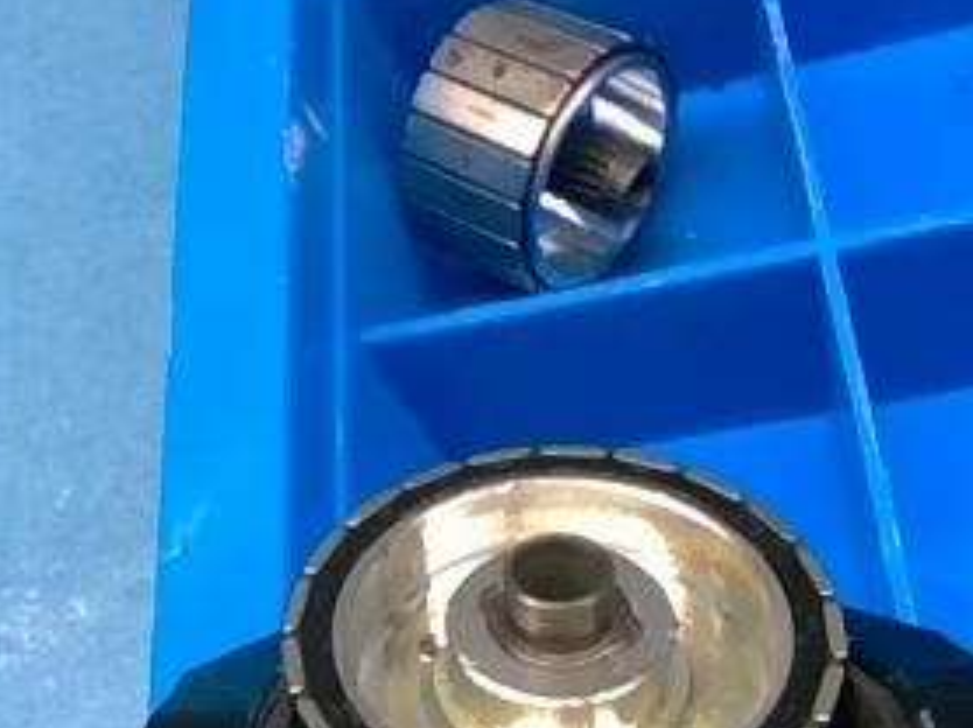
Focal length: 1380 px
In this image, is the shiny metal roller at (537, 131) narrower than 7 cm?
yes
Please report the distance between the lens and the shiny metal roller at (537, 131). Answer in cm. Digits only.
16.1
